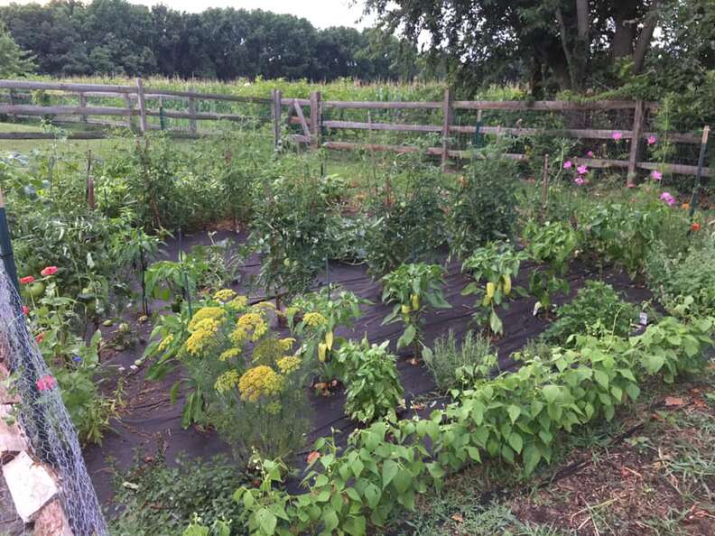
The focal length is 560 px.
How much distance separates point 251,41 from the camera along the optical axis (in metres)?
50.7

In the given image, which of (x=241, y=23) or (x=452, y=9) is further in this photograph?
(x=241, y=23)

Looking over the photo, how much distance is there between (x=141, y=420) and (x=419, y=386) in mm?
1409

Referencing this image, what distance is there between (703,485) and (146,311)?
324 cm

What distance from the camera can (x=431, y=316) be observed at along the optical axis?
12.6ft

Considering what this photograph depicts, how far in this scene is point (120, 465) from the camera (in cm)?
237

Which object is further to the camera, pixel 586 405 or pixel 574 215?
pixel 574 215

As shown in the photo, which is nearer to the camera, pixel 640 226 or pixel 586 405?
pixel 586 405

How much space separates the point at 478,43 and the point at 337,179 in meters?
5.82

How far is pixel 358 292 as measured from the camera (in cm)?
435

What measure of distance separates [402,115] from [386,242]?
8.32 m

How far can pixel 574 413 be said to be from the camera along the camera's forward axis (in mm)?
2320

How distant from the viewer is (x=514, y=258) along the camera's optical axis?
332cm

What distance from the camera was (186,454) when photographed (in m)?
2.42

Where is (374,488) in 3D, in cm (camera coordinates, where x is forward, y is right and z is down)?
(185, 6, 73)

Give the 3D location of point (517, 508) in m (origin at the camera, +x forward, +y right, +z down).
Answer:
(2.10, 0.60, 0.91)

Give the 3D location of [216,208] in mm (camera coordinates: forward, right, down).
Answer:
(6039, -1533, -642)

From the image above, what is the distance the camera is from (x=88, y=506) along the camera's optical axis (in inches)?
71.5

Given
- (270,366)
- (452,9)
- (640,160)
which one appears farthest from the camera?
(452,9)

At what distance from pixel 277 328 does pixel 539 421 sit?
194 centimetres

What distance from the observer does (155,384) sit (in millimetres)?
3014

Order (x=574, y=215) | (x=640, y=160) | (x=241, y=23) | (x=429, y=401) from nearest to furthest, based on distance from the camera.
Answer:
(x=429, y=401)
(x=574, y=215)
(x=640, y=160)
(x=241, y=23)

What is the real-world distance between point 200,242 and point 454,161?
625 centimetres
